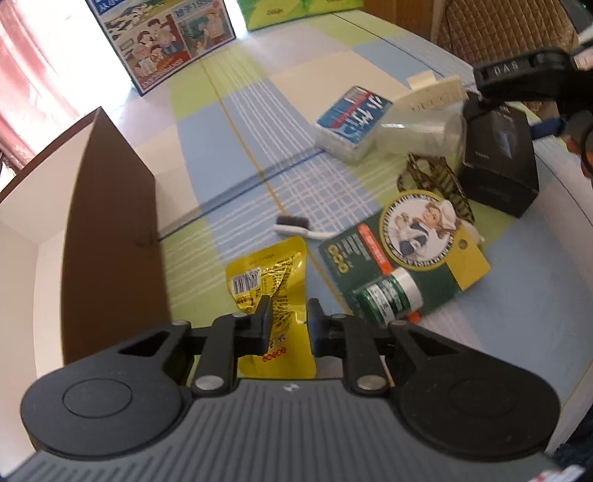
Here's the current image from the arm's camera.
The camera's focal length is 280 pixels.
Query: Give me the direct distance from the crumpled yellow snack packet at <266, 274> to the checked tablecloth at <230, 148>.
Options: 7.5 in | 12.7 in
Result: 7.5 in
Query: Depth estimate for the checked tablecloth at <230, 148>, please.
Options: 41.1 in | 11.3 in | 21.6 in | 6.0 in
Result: 11.3 in
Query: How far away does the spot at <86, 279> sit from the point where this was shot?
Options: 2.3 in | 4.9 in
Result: 4.9 in
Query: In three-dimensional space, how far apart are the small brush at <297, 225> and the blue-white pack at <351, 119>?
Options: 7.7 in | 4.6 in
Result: 4.6 in
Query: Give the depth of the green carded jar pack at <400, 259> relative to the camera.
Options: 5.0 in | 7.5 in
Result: 7.5 in
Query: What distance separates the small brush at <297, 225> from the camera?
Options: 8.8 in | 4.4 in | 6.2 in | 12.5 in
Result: 8.8 in
